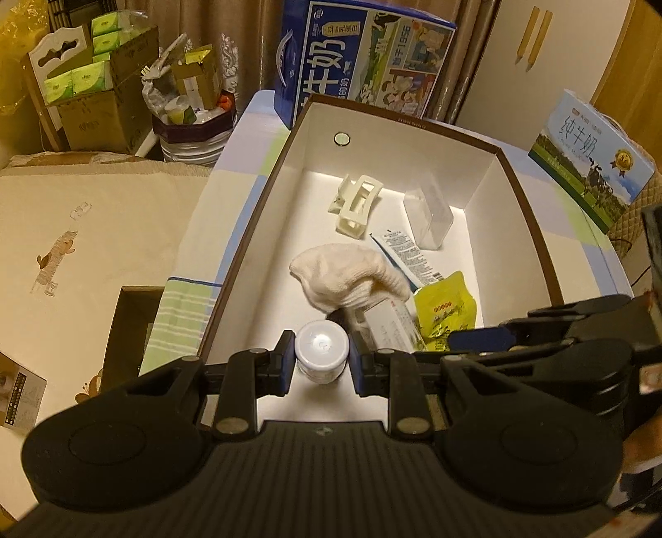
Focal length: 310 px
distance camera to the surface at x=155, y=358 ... 23.8 cm
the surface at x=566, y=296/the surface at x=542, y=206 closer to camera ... The surface at x=566, y=296
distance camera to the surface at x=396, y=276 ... 27.1 cm
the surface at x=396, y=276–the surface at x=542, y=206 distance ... 42.4 cm
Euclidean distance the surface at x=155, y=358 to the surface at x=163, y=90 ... 93.6 cm
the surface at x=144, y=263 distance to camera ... 59.7 cm
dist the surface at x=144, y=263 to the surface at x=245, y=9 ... 124.2 cm
